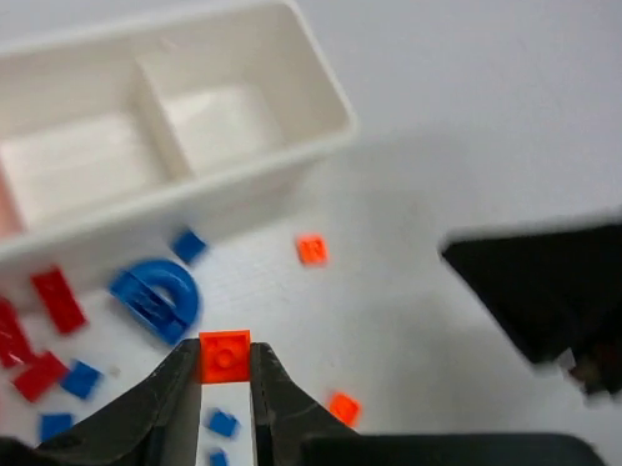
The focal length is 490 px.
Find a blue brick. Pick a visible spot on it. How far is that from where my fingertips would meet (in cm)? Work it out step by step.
Where the fingertips would meet: at (233, 352), depth: about 14.9 cm
Blue brick: at (81, 379), depth: about 24.7 cm
Forward = object depth - fingertip depth = 24.7 - 14.9 = 9.8 cm
Right of the fingertips: about -8.1 cm
Down from the fingertips: about 2.4 cm
Total distance = sqrt(forward^2 + right^2 + down^2) = sqrt(9.8^2 + (-8.1)^2 + 2.4^2) = 12.9 cm
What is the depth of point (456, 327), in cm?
31.6
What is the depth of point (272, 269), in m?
0.295
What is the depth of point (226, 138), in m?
0.307
